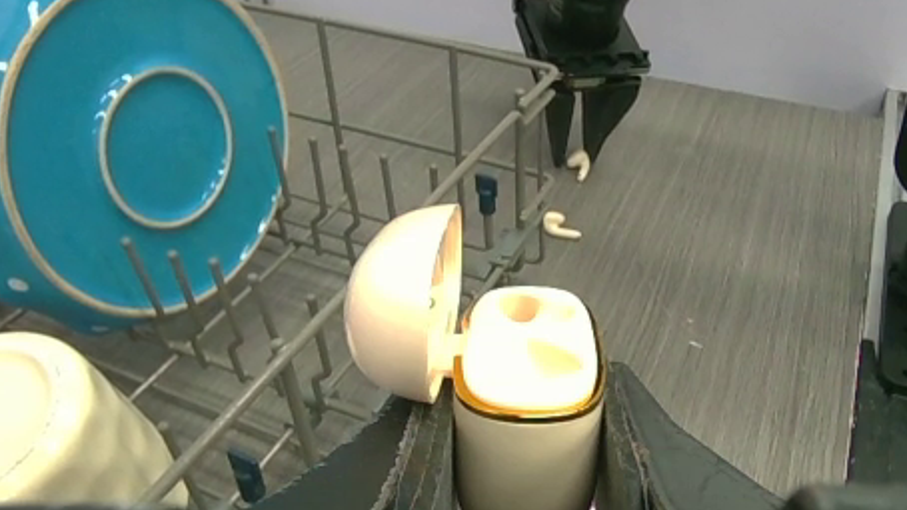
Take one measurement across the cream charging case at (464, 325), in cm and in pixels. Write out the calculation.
Physical size: about 5.1 cm
Opposite edges: (392, 221), (588, 505)
Size in pixels = sqrt((588 - 392)^2 + (505 - 221)^2) = 345 px
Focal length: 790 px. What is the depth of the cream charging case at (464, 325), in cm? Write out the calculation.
Depth = focal length * physical size / size in pixels = 790 * 5.1 / 345 = 11.7 cm
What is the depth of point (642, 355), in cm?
47.3
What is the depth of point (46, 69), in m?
0.325
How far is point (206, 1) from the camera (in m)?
0.391
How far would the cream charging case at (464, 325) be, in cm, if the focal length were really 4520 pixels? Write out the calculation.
Depth = focal length * physical size / size in pixels = 4520 * 5.1 / 345 = 66.8 cm
